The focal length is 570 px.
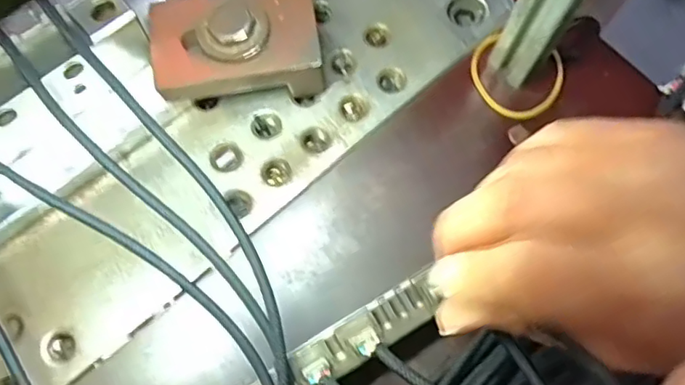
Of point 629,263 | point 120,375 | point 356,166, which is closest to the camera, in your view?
point 629,263

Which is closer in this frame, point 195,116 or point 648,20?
point 195,116

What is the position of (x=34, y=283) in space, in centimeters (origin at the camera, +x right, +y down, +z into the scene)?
(-13.7, 4.0, 24.8)

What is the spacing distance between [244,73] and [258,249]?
0.079 m

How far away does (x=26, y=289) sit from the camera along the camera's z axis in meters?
0.247

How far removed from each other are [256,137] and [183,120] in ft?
0.119

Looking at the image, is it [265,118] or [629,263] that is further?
[265,118]

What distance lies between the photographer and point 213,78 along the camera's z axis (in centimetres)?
25.3

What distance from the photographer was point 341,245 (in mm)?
255

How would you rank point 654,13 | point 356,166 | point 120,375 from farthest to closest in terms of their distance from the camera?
1. point 654,13
2. point 356,166
3. point 120,375

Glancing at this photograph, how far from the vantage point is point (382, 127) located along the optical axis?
27.7 cm

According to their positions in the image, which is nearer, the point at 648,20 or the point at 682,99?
the point at 682,99

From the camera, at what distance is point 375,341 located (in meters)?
0.209

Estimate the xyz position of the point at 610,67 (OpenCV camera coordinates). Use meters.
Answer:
(0.132, -0.061, 0.286)

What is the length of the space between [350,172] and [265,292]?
0.261 ft

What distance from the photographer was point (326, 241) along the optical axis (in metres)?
0.256

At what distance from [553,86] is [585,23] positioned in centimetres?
3.8

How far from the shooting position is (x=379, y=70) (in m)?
0.285

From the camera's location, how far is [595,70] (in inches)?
11.26

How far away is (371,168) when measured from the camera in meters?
0.267

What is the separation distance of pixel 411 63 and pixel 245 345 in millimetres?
158

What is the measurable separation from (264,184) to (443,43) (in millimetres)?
114

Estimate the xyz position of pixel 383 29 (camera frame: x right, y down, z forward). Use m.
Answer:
(0.020, -0.082, 0.292)
